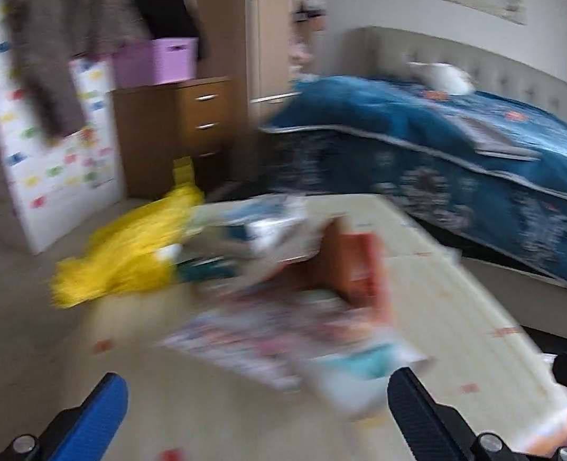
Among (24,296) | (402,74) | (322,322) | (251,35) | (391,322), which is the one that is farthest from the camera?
(402,74)

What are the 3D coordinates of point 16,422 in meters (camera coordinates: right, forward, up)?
(-0.656, 0.489, -0.438)

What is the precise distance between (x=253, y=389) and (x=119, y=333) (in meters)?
0.135

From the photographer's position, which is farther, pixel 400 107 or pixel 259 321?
pixel 400 107

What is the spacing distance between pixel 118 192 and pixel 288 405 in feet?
5.348

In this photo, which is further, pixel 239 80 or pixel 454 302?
pixel 239 80

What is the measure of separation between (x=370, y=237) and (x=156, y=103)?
4.345 ft

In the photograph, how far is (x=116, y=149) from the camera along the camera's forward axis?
1.489 m

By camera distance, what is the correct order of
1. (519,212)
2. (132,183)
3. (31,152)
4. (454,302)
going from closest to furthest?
(454,302), (519,212), (31,152), (132,183)

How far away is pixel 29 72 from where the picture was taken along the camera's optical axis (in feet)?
2.696

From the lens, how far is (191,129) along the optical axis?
1381mm

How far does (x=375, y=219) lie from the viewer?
483 mm

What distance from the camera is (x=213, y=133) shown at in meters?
1.532

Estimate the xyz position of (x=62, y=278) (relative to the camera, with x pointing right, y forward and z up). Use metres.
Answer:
(-0.213, 0.261, -0.039)

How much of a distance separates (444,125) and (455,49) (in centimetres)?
206.3

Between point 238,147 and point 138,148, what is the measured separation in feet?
1.704

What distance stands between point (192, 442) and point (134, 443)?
0.041 metres

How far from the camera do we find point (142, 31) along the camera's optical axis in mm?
1293

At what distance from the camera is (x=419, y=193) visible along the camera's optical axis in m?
0.637

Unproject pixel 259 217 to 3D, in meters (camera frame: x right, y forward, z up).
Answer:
(-0.027, 0.372, 0.016)

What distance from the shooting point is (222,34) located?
1422 millimetres

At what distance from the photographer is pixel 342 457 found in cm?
16.8
